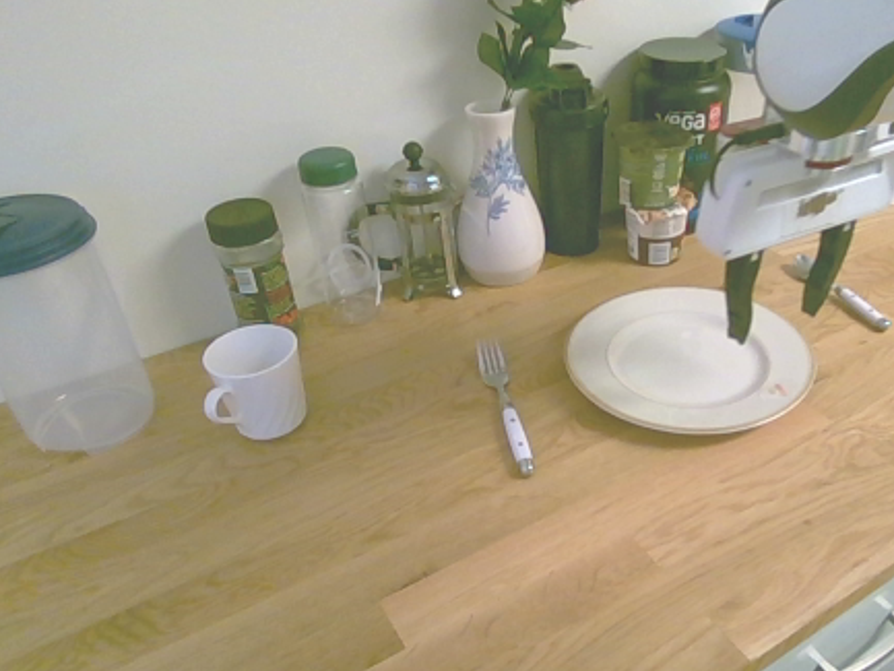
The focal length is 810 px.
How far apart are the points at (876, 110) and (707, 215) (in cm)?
17.5
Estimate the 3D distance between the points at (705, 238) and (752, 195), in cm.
4.9
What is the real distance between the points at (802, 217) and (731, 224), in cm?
7.7
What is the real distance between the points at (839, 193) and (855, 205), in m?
0.03
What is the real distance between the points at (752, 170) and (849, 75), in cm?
15.7
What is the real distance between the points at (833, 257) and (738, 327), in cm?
10.6
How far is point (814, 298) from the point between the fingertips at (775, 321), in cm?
4.3
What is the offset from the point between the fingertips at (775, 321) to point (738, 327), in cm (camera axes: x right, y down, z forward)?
-4.0, 0.7, -2.9
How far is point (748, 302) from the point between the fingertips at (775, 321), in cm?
6.5
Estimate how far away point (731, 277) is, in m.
0.69
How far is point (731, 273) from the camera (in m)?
0.69
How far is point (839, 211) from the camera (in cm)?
68.2
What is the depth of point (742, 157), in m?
0.61
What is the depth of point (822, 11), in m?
0.45
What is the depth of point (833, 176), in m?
0.66
